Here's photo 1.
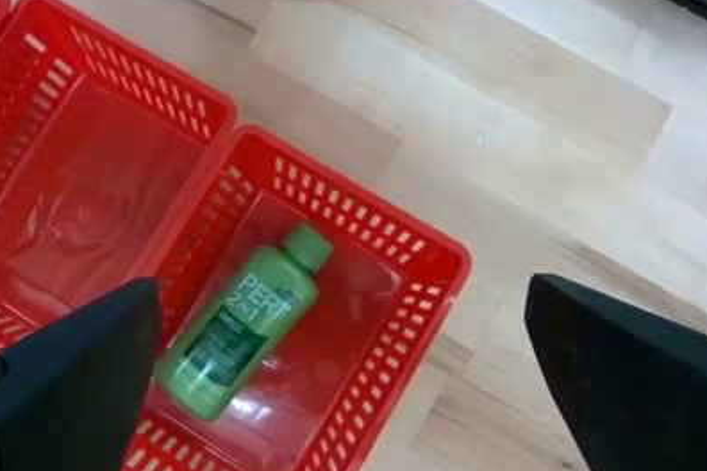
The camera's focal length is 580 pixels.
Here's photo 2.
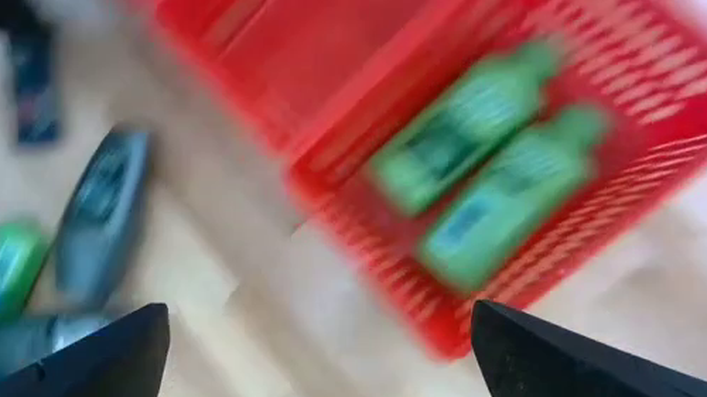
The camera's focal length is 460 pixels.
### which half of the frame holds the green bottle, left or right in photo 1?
left

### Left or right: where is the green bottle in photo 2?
right

